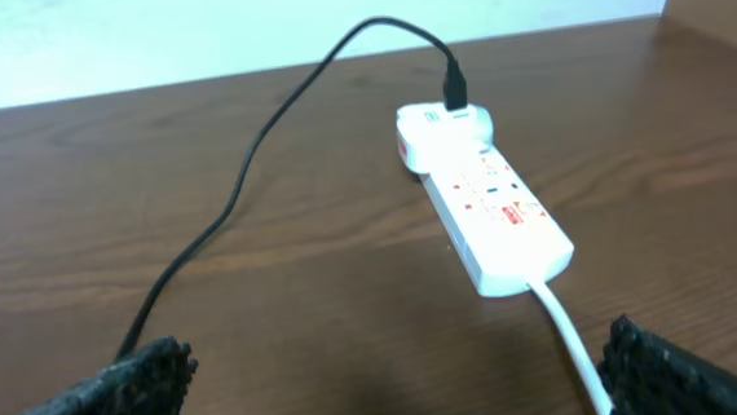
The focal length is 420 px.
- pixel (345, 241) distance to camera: 30 cm.
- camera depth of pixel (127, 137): 45 cm.
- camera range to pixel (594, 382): 20 cm.
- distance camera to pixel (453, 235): 29 cm.
